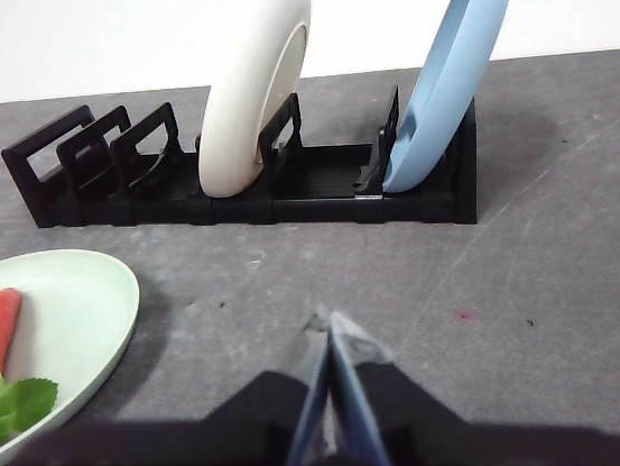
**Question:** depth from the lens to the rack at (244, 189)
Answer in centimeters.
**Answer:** ~42 centimeters.

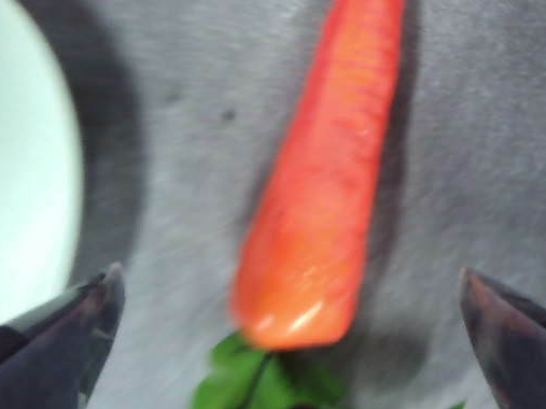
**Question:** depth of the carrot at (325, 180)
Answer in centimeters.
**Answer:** ~14 centimeters.

